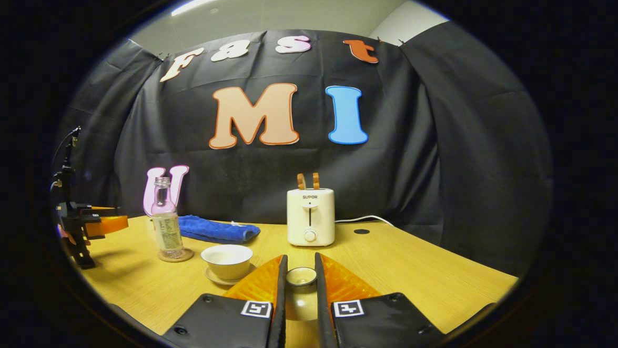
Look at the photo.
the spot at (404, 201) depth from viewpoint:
73.9 cm
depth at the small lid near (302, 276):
11.2 cm
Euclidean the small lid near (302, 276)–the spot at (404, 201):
79.6 cm
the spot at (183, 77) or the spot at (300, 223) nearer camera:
The spot at (300, 223)
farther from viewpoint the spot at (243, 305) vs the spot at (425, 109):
The spot at (425, 109)
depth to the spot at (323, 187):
73.9 cm
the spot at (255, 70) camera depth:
68.7 cm
